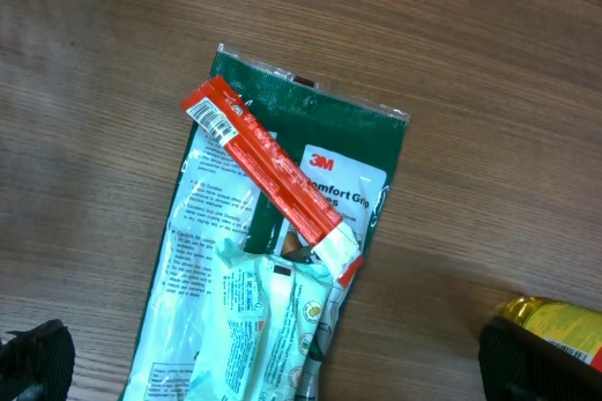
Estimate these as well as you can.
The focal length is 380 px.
Answer with one object name: which is farther from the gripper's fingertips, the green packet at 339,134 or the small bottle at 601,340? small bottle
Which way must the green packet at 339,134 move to reach the white instruction-printed pack at 229,310, left or right? left
